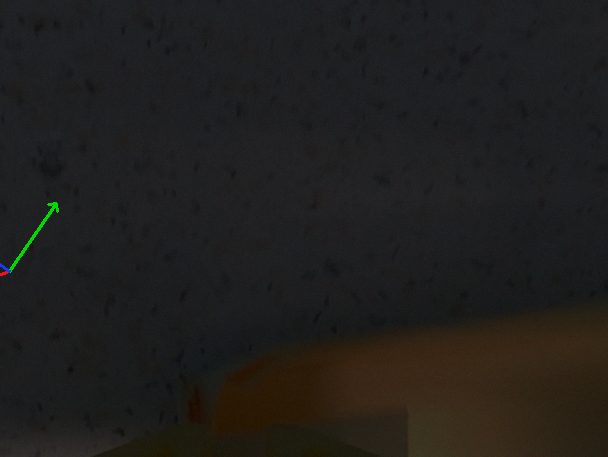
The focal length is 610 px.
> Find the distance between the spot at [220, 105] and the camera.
148 mm
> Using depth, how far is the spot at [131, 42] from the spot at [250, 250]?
58 mm
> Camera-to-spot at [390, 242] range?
157 mm
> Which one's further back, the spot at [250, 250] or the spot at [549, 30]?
the spot at [549, 30]
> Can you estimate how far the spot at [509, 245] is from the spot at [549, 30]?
61 mm
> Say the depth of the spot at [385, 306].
155 mm
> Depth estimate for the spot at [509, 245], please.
166 mm
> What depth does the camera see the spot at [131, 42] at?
144 mm
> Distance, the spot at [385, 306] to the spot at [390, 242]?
16 mm
